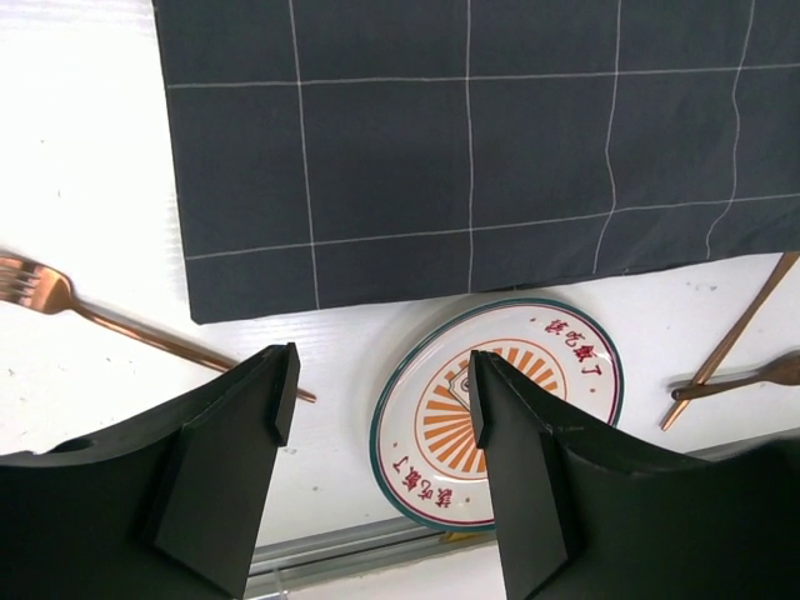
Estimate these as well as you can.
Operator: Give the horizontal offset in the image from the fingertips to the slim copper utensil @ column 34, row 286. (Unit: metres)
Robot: left: 0.194
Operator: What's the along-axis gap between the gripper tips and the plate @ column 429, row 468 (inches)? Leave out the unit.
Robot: 2.4
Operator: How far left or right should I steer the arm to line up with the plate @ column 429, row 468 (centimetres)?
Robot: right: 2.8
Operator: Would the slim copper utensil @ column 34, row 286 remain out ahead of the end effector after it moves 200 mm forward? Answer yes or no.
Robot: No
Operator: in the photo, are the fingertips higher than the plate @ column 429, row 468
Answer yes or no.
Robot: Yes
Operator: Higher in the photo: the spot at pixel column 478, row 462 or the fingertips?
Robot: The fingertips
